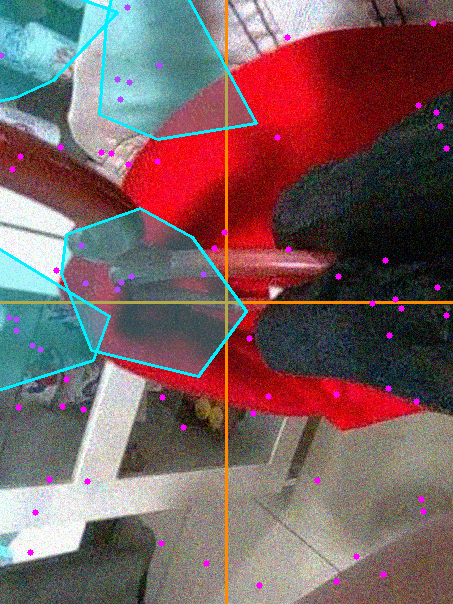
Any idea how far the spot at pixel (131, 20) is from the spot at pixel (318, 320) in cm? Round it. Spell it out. thirteen centimetres
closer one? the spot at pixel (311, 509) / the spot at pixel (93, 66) the spot at pixel (93, 66)
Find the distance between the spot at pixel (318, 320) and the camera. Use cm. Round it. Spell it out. seven centimetres
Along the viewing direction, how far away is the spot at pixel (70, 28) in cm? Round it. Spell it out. sixty-seven centimetres
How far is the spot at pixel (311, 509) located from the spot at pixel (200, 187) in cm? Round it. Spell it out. one hundred two centimetres
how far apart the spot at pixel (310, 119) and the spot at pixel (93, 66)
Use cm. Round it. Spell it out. nine centimetres
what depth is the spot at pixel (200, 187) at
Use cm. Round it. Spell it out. thirteen centimetres
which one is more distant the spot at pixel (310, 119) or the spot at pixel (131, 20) the spot at pixel (131, 20)
